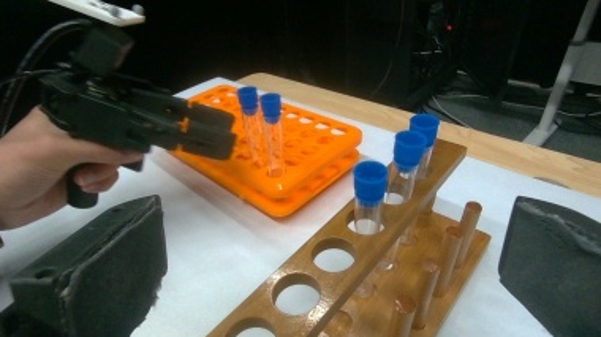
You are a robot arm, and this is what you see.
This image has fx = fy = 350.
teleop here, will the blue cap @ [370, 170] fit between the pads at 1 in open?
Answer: Yes
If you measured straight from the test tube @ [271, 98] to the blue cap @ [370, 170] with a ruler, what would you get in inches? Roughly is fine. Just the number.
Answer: 5
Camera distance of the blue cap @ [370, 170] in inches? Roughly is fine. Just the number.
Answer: 7
